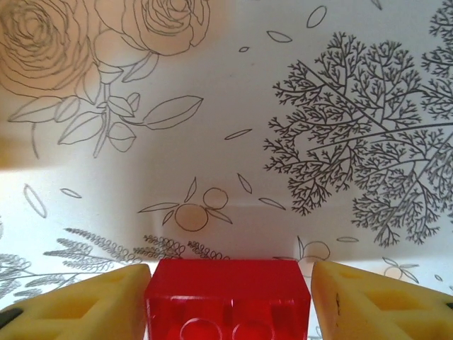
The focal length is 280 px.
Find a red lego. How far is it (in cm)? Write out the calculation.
Location: (228, 297)
Edges: (146, 299), (310, 299)
Apparent size = 310 - 146 = 164 px
True size ≈ 4.8 cm
Distance = focal length × true size / apparent size = 280 × 4.8 / 164 = 8.2 cm
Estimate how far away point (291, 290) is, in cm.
8.3
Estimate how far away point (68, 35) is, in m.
0.084
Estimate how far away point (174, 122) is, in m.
0.090
